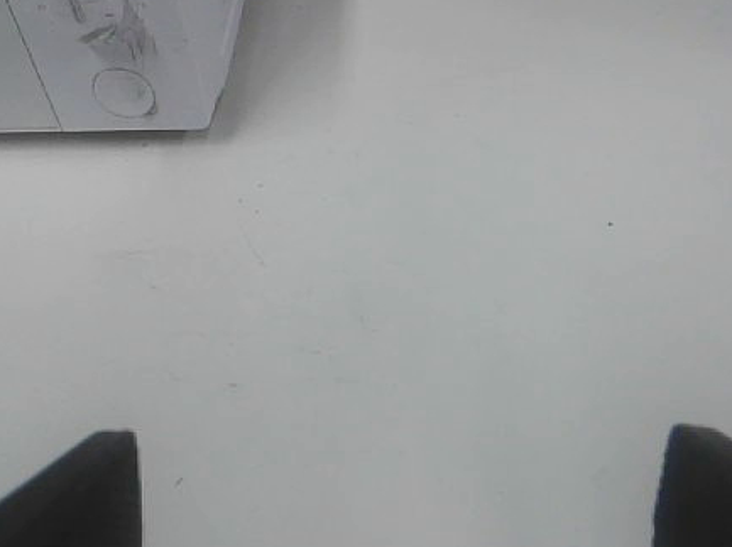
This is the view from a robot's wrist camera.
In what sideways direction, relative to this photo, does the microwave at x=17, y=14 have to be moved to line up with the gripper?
Right.
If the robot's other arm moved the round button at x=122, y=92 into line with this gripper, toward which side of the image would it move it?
Right.
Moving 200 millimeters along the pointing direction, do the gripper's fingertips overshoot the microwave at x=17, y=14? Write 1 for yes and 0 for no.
0
